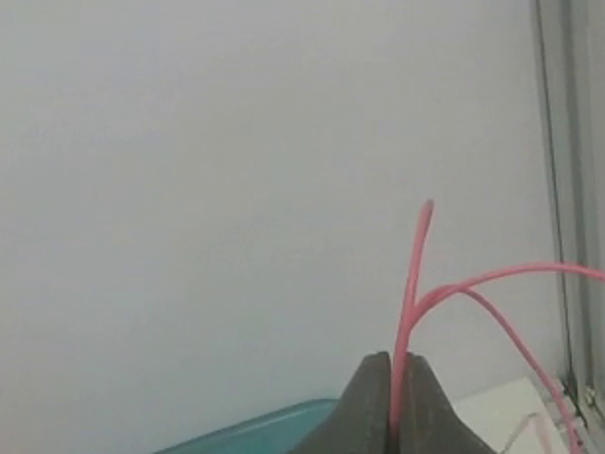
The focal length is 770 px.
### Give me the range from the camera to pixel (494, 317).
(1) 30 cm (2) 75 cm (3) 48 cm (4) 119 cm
2

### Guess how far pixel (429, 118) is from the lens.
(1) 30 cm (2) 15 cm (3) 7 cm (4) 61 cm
4

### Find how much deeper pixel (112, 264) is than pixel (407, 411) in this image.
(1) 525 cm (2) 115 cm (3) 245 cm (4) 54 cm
4

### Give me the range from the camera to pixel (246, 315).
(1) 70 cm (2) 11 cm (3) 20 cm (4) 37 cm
1

